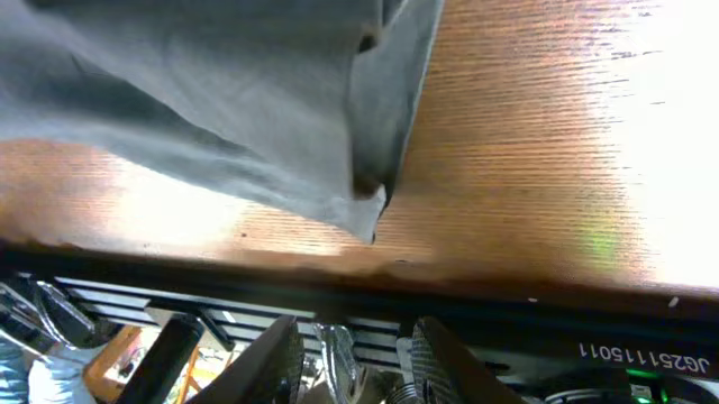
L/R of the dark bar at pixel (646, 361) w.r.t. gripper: Right
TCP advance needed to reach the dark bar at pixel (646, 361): 3.3 cm
